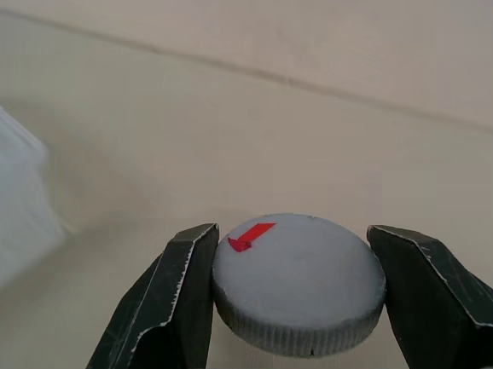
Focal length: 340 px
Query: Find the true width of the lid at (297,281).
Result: Looks like 43 millimetres.
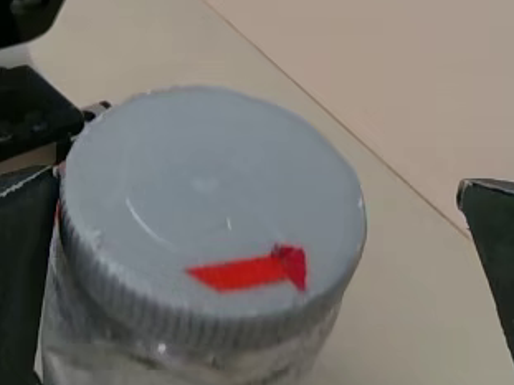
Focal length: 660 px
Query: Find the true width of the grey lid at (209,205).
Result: Looks like 43 millimetres.
